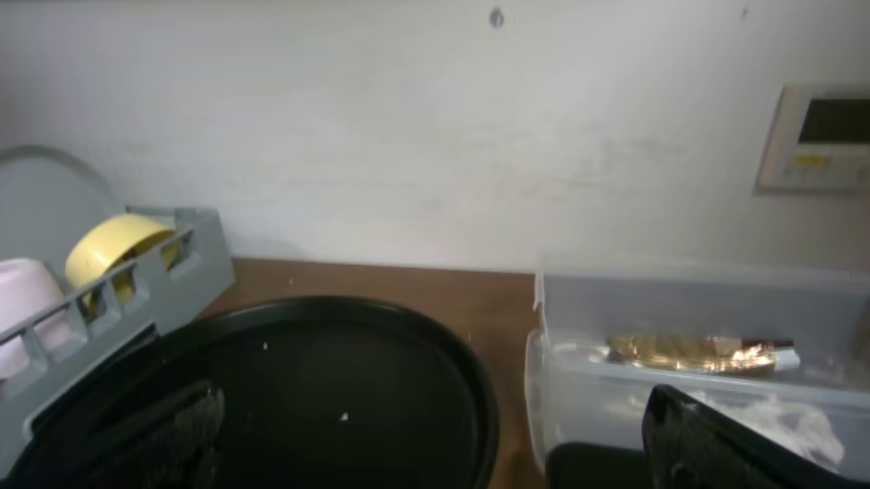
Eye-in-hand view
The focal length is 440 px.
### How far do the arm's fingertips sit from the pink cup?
Around 0.449 m, I'd say.

